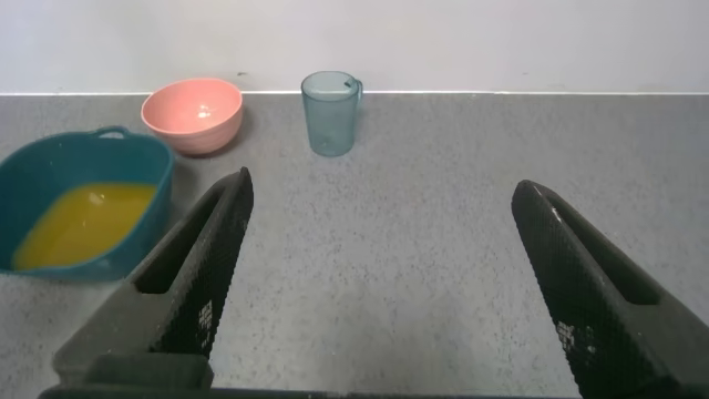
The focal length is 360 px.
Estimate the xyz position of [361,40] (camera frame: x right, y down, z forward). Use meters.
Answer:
(0.017, -0.290, 0.638)

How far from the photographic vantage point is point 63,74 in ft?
2.173

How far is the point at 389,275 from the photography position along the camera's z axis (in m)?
0.439

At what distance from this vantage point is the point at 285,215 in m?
0.498

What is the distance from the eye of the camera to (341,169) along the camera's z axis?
56.2 centimetres

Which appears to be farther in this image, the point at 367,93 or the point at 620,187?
the point at 367,93

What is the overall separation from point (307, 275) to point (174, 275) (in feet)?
1.182

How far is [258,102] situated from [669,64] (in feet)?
2.601

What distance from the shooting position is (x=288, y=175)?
1.807 ft

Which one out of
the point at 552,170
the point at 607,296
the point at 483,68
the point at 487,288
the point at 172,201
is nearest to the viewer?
the point at 607,296

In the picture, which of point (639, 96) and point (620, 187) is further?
point (639, 96)

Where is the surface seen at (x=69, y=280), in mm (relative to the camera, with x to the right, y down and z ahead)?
(-335, 92, 422)

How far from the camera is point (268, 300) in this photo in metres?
0.413

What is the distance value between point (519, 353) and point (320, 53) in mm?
562

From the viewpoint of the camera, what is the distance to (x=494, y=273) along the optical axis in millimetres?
443

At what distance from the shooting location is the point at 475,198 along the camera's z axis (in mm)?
525

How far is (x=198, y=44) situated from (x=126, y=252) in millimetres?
416

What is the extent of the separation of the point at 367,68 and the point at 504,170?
31.2 centimetres

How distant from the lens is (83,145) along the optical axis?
0.489 metres

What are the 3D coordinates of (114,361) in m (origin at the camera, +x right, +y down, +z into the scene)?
(-0.041, 0.027, 0.061)

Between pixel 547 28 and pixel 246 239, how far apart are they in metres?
0.623

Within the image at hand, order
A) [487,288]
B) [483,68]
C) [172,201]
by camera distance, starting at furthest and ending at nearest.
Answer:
[483,68], [172,201], [487,288]

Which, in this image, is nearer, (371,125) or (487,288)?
(487,288)
